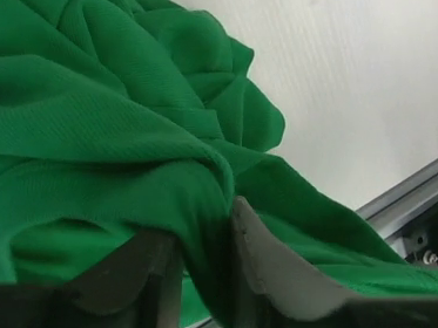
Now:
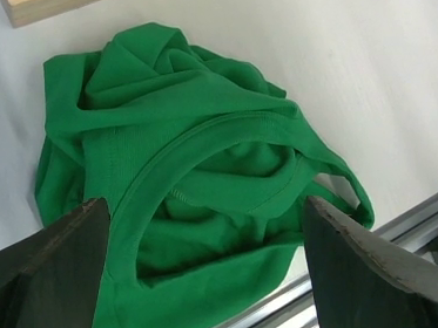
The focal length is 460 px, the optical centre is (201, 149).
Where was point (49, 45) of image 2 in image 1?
out of view
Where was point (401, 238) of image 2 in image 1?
[370, 226]
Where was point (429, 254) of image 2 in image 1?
[400, 241]
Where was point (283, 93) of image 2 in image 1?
[251, 54]
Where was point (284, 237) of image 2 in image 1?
hidden
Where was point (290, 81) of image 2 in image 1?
[259, 38]
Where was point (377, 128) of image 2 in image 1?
[358, 98]
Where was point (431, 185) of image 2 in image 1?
[410, 165]
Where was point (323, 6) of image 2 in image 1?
out of view
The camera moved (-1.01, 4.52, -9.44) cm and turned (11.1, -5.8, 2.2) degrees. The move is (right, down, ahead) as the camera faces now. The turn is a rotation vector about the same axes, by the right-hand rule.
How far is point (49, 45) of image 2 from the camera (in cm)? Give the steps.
Match in image 1: out of view, so can't triangulate
Depth by eye ≈ 35.5 cm
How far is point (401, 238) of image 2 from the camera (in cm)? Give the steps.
Match in image 1: (370, 226)
Lens distortion: small
Without the rotation = (370, 226) rotated by (-11.1, 5.8, -2.2) degrees = (441, 320)
Shift in y = 320 − 238 = 82 px
Pixels from centre = 320 − 149 = 171 px
Depth = (focal length × move down − pixels from centre × move ahead) / shift = (460 × 4.52 − 171 × (-9.44)) / 82 = (2079.2 − (-1614.24)) / 82 = 3693.44 / 82 = 45.0 cm
